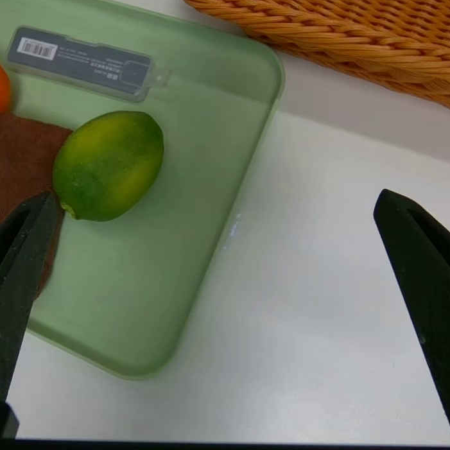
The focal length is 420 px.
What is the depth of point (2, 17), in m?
0.37
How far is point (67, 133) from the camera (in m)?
0.31
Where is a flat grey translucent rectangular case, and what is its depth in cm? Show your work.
Location: (84, 64)
Endpoints: (80, 87), (91, 42)
Size in pixels = √((91 − 80)² + (87 − 42)²) = 46 px
Actual size ≈ 3.7 cm
Depth = focal length × actual size ÷ size in pixels = 420 × 3.7 ÷ 46 = 33.8 cm
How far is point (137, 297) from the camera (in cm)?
30.9
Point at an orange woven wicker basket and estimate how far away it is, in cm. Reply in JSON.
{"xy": [406, 45], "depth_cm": 22.5}
